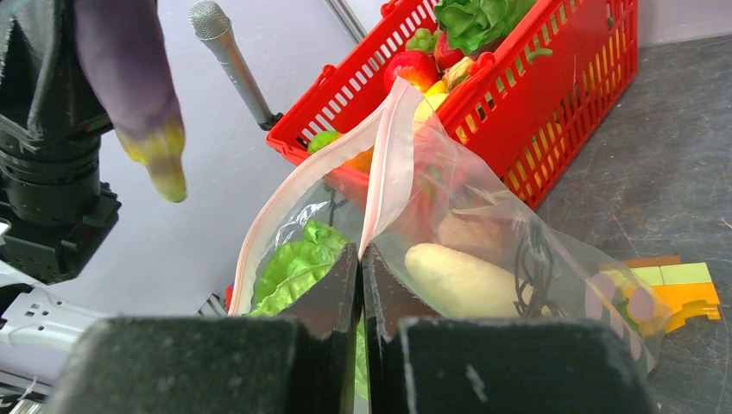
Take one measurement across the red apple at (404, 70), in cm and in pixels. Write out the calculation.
Actual size ~ 7.4 cm
Endpoints: (385, 69), (438, 72)
Size in pixels = sqrt((438 - 385)**2 + (72 - 69)**2) = 53 px
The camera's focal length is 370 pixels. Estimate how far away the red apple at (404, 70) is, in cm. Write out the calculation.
Depth = focal length * actual size / size in pixels = 370 * 7.4 / 53 = 51.7 cm
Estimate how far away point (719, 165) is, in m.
0.391
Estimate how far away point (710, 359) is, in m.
0.305
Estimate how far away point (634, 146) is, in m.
0.463
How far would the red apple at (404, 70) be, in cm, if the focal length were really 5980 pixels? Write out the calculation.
Depth = focal length * actual size / size in pixels = 5980 * 7.4 / 53 = 834.9 cm
